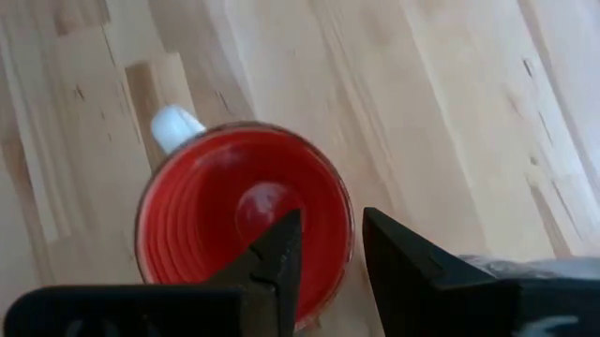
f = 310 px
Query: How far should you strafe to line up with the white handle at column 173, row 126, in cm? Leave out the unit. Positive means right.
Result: -7.2
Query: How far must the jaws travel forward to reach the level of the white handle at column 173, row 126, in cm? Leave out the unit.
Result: 4.3
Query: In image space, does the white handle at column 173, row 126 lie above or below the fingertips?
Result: above
